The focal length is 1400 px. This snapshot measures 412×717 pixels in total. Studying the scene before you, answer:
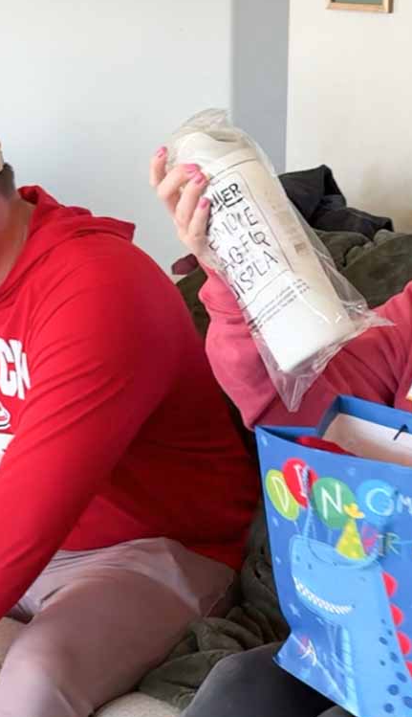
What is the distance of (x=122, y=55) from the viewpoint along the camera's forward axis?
383 centimetres

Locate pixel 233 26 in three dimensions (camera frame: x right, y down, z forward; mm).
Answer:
(71, -837, 3624)

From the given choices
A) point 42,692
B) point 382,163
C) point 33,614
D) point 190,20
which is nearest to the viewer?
point 42,692

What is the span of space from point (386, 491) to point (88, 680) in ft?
1.90

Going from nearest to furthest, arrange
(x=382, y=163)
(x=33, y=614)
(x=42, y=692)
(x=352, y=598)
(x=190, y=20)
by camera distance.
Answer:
(x=352, y=598), (x=42, y=692), (x=33, y=614), (x=382, y=163), (x=190, y=20)

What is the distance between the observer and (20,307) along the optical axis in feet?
6.10

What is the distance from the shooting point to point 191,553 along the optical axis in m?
1.94

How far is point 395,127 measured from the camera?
2.72m

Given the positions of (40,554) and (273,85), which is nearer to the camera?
(40,554)

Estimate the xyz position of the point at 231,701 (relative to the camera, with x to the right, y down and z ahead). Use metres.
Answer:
(0.03, 0.38, 1.51)

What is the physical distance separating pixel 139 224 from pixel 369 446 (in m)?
2.45

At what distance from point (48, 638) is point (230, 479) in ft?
1.48

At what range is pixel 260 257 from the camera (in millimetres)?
1481

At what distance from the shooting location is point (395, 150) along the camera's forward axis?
8.95 feet

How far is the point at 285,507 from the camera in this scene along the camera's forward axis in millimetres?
1403

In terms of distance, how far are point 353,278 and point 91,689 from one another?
826 millimetres

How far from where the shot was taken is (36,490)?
1674 mm

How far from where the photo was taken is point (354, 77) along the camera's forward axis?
9.13 ft

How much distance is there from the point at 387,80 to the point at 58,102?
1.50 m

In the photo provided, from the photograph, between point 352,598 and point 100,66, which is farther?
point 100,66

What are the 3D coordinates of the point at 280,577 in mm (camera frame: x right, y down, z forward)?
(78, 230, 1452)

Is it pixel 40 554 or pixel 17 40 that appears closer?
pixel 40 554

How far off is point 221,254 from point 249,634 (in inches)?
23.3
